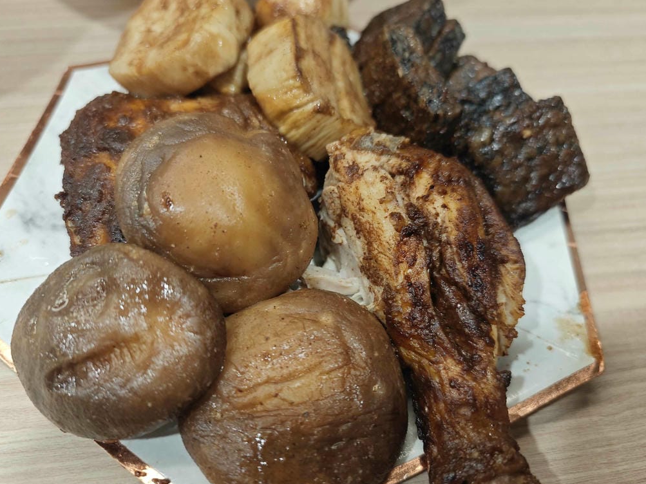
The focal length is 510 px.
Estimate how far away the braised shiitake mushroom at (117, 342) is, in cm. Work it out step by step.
Edges: (10, 342), (226, 342)
Actual span: about 5.9 cm
Span in pixels = 226 - 10 = 216 px
Distance = focal length * actual span / span in pixels = 510 * 5.9 / 216 = 13.9 cm
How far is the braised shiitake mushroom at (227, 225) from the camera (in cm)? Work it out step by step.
Edges: (115, 212), (315, 212)
Actual span: about 6.0 cm
Span in pixels = 315 - 115 = 200 px
Distance = focal length * actual span / span in pixels = 510 * 6.0 / 200 = 15.3 cm
